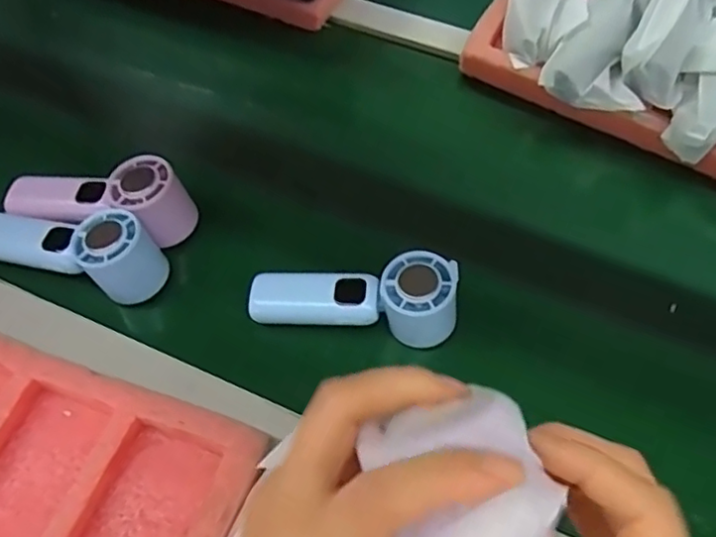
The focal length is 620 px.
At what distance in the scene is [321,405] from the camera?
0.698ft

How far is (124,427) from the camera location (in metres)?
0.404

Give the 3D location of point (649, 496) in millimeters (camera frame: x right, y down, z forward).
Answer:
(91, 71, 189)

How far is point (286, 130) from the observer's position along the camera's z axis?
2.873ft

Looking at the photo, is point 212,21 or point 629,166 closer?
point 629,166

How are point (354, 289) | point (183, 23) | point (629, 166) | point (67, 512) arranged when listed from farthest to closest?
point (183, 23)
point (629, 166)
point (354, 289)
point (67, 512)

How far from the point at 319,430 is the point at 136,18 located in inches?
30.90

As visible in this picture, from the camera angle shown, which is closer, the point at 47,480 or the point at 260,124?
the point at 47,480

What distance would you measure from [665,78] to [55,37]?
91.2 cm

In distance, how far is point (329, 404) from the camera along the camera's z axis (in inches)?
8.34

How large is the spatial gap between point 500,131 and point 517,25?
275mm

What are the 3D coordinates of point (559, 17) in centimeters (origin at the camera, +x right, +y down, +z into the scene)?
(18.9, -23.4, 58.9)

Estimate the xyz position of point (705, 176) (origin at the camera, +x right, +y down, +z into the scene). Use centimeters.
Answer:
(31.7, -8.3, 56.7)

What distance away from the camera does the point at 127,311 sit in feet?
1.701

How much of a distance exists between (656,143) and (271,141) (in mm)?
513

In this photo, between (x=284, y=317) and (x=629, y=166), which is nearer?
(x=284, y=317)

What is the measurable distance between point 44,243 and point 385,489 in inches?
15.93

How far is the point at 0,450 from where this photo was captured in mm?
412

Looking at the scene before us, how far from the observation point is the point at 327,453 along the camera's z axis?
0.675 feet

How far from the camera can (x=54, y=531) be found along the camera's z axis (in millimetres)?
368

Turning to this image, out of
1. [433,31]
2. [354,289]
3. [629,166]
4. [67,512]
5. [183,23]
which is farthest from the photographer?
[183,23]

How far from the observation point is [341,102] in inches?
34.25

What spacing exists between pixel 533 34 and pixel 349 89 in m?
0.322
